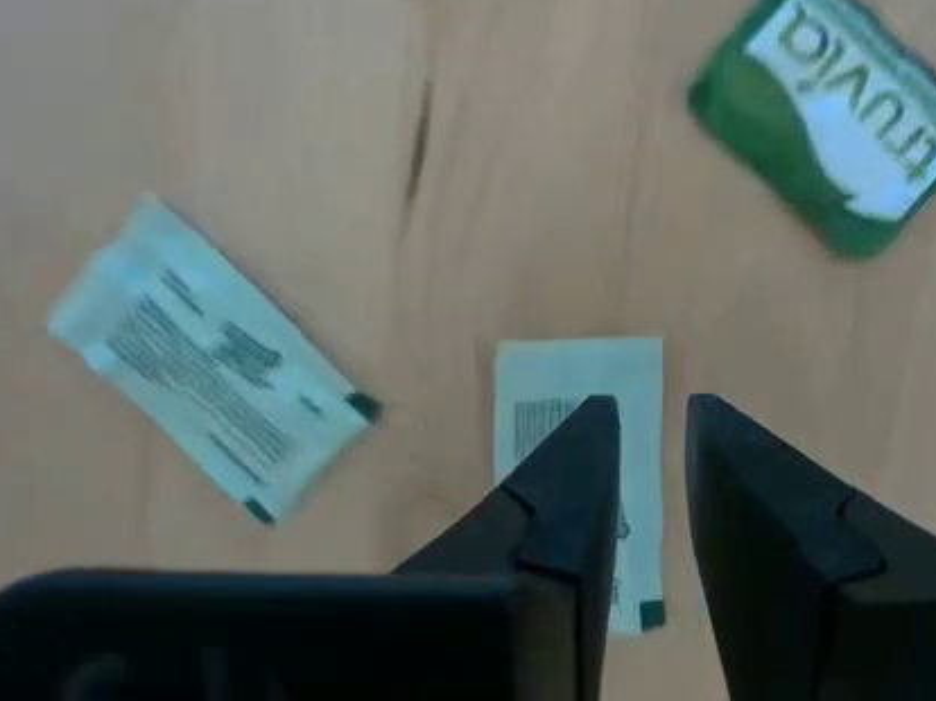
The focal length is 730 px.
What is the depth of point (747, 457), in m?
0.082
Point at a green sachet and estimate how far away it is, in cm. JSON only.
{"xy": [842, 107], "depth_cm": 14.5}
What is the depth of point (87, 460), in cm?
14.6
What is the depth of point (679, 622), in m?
0.151
